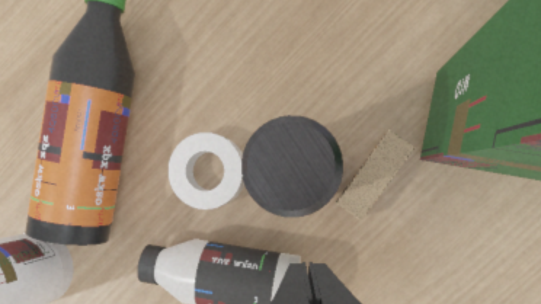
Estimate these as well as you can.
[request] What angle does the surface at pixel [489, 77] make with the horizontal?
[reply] Approx. 90 degrees.
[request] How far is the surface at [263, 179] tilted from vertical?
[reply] Approx. 90 degrees.
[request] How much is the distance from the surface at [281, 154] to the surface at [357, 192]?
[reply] Approx. 12cm.
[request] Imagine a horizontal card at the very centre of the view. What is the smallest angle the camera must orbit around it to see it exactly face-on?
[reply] Approx. 9 degrees.
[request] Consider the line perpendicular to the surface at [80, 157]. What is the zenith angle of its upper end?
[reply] Approx. 31 degrees.
